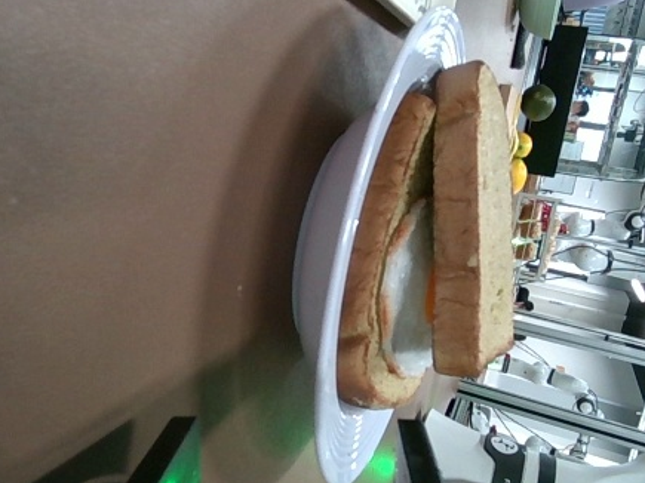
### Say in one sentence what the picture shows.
A sandwich made of two bread slices with what looks like a fried egg between them sits on a white plate on a brown table, seen in a sideways view.

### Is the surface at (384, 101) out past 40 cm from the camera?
No.

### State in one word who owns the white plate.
Unknown

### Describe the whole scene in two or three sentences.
The image is turned on its side and shows a white plate holding a bread sandwich with a white and orange filling, resting on a brown tabletop. Dark gripper fingers reach in at the edge of the view, with a green glow near them. Behind the plate are some round yellow and green items that look like fruit, along with white robot arms and metal framing in a bright room.

